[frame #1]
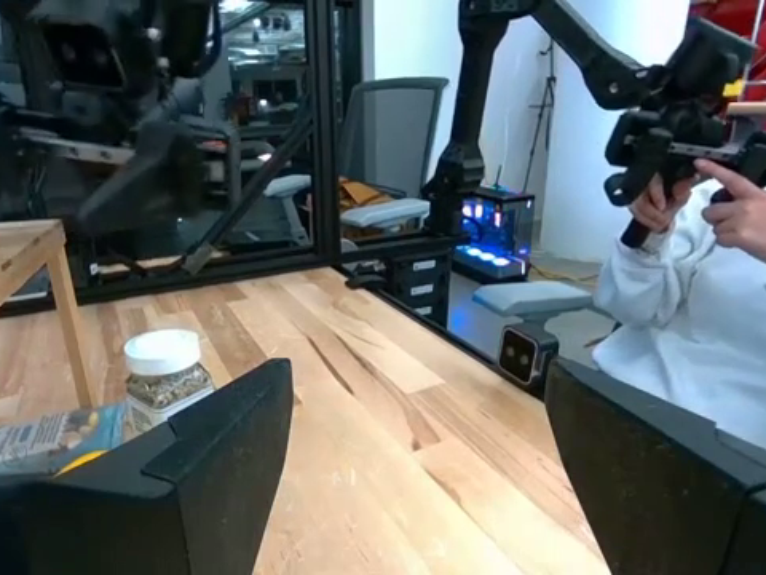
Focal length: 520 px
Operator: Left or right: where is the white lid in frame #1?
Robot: Left
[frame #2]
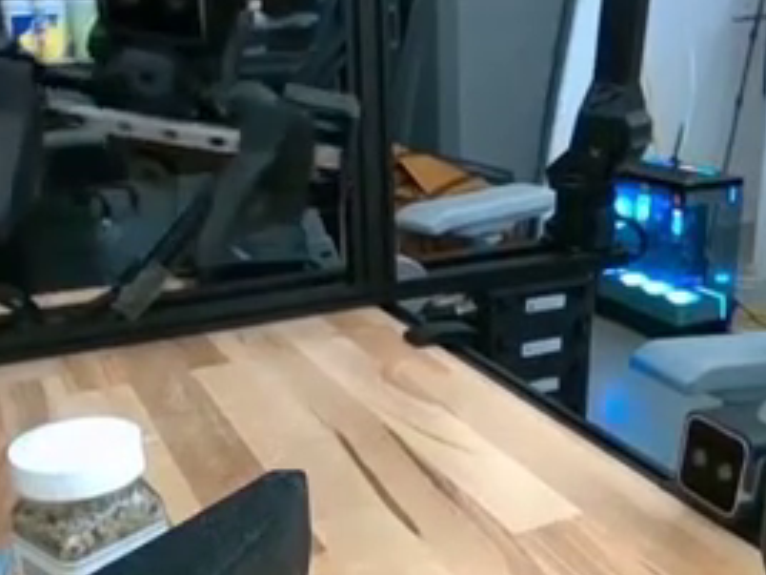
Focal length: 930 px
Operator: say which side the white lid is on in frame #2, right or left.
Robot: Left
